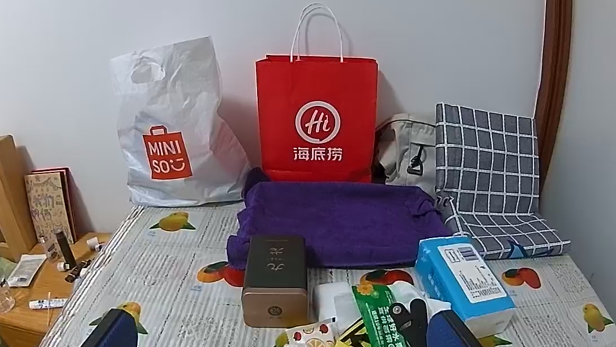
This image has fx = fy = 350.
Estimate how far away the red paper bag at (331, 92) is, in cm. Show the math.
True size ≈ 22.6 cm
Edges: (257, 92), (377, 93)
Apparent size = √((377 - 257)² + (93 - 92)²) = 120 px
Distance from the camera = focal length × true size / apparent size = 350 × 22.6 / 120 = 65.9 cm
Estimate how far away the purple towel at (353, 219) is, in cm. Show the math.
True size ≈ 36.2 cm
Edges: (238, 219), (440, 219)
Apparent size = 440 - 238 = 202 px
Distance from the camera = focal length × true size / apparent size = 350 × 36.2 / 202 = 62.7 cm
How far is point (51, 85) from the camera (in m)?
0.714
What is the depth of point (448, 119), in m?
0.601
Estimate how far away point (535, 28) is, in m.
0.610
